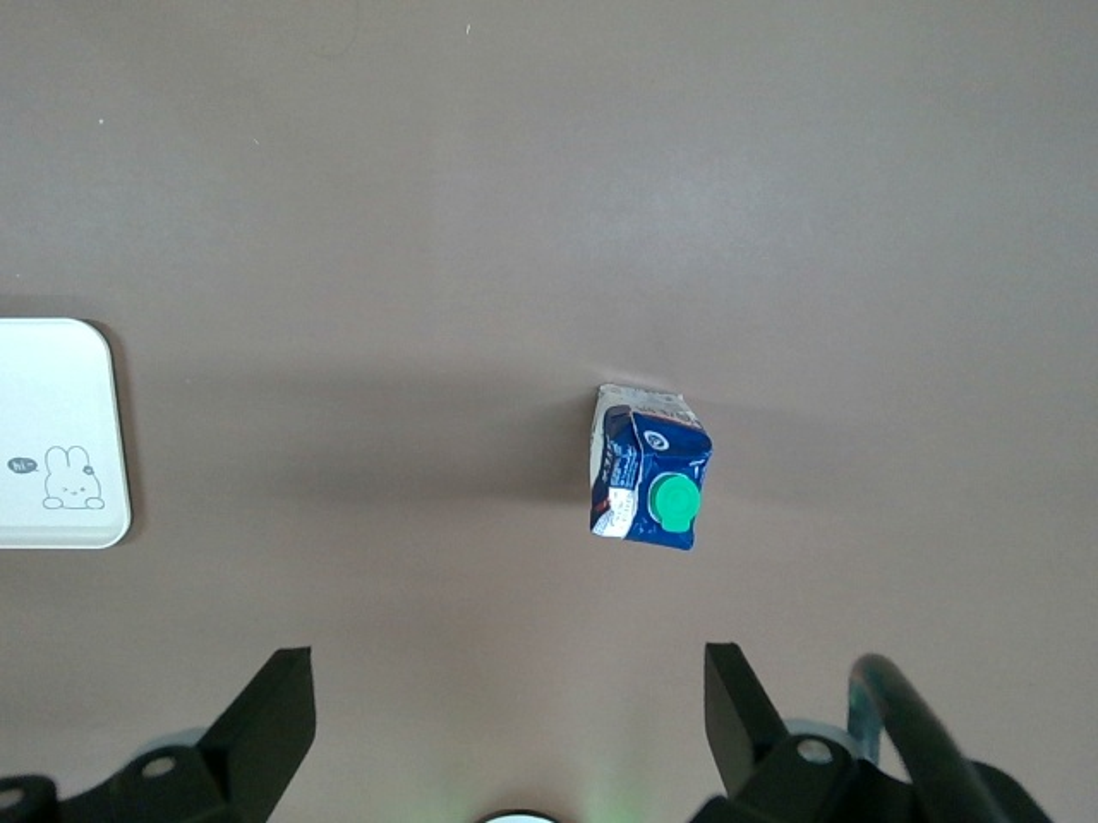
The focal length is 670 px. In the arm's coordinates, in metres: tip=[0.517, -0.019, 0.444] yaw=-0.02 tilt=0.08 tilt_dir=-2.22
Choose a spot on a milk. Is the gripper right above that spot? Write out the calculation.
Milk: at (649, 468)
Going straight down, the gripper lands at: (560, 390)
Gap right in the image ≈ 0.060 m
Gap up in the image ≈ -0.021 m
Image right, in the arm's axes = (cos(yaw), sin(yaw)) = (cos(-0.02), sin(-0.02)) = (1.000, -0.020)
Image up, in the arm's axes = (-sin(yaw), cos(yaw)) = (0.020, 1.000)
Move = gap right × image right + gap up × image up = 0.060 × (1.000, -0.020) + (-0.021) × (0.020, 1.000) = (0.060, -0.022) m
New position = tip + move = (0.517, -0.019) + (0.060, -0.022) = (0.577, -0.041) m
Distance to move = √(0.060² + (-0.022)²) = 0.064 m
Lined up (within 0.02 m)? 0.064 ≥ 0.02, so no
